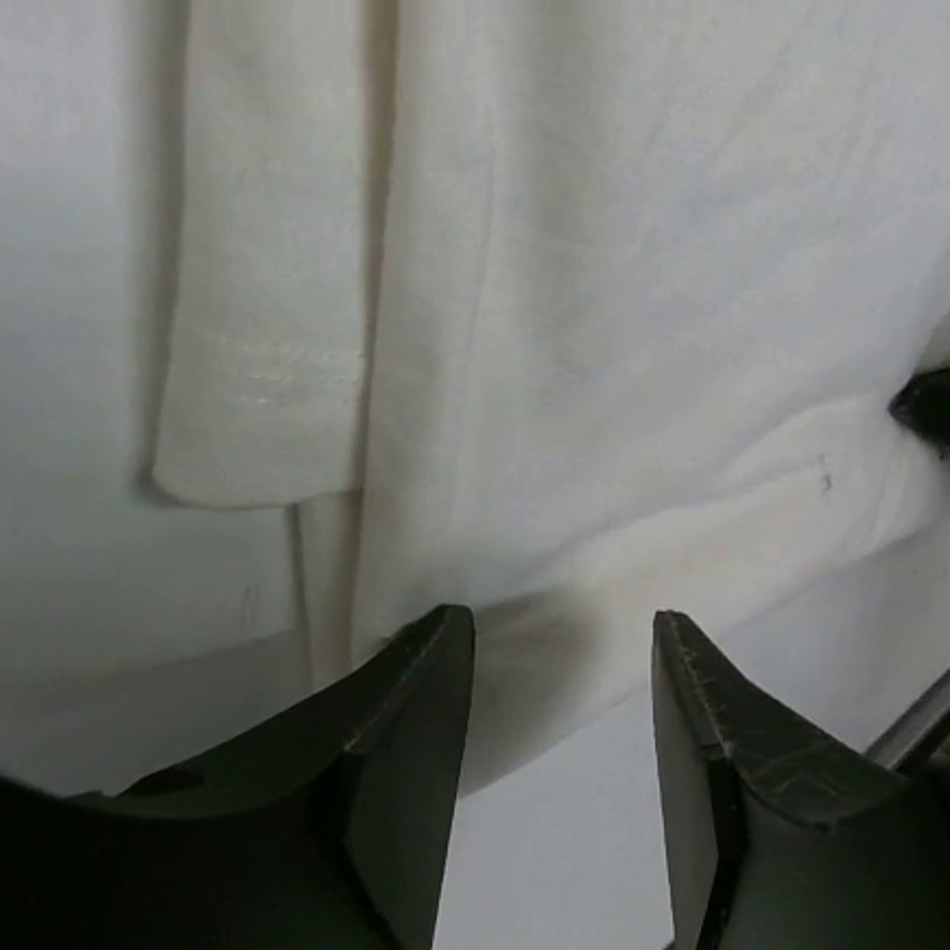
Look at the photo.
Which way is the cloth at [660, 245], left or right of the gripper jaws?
From what I can see, right.
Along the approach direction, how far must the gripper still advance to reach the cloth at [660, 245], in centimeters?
5.9 centimeters more.
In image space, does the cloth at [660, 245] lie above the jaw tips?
Yes.
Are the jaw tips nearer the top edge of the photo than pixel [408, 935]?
Yes.
